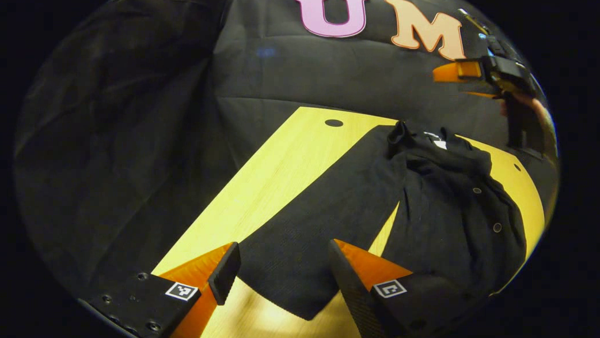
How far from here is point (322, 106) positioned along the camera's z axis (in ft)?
2.188

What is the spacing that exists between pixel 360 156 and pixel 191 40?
2.292 feet

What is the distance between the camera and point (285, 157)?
1.103 ft

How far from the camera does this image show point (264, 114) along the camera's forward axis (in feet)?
2.402

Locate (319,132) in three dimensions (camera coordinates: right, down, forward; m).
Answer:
(0.048, -0.098, 0.424)

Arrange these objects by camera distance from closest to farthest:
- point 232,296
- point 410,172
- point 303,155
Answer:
point 232,296
point 410,172
point 303,155

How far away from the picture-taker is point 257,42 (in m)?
0.564

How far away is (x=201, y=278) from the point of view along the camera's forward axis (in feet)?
0.241

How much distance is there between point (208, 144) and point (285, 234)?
0.646 m

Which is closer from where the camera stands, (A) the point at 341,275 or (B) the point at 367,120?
(A) the point at 341,275

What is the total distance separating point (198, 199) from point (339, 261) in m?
0.699

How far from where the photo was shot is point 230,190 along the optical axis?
0.842ft

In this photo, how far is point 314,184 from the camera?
0.265 metres

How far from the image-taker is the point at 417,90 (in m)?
0.519

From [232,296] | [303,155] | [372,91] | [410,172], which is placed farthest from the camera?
[372,91]

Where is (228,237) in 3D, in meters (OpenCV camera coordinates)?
(-0.081, 0.092, 0.187)

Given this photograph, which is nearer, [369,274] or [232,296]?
[369,274]

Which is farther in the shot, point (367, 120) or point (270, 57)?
point (270, 57)

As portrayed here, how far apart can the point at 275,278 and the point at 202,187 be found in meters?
0.655

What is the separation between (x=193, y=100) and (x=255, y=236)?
612 millimetres

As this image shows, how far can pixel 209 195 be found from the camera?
28.55 inches

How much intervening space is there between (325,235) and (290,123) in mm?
357

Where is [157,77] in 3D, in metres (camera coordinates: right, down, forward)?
(-0.408, -0.306, 0.343)
